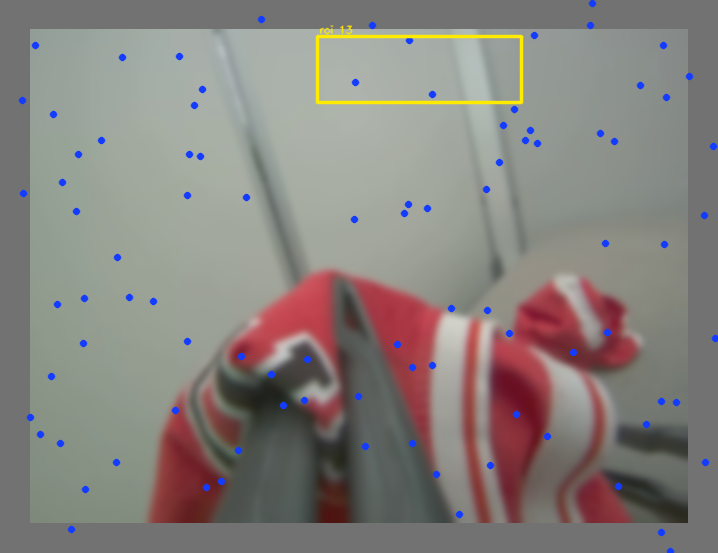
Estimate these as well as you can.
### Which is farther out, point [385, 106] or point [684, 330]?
point [385, 106]

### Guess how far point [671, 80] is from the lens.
roughly 99.7 centimetres

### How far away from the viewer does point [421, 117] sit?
roughly 115.6 centimetres

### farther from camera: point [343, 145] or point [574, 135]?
point [574, 135]

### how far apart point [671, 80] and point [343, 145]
roughly 102.8 centimetres

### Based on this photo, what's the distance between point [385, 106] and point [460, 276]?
roughly 70.5 centimetres

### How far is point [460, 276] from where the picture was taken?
roughly 136.2 centimetres

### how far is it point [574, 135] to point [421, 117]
roughly 57.9 centimetres

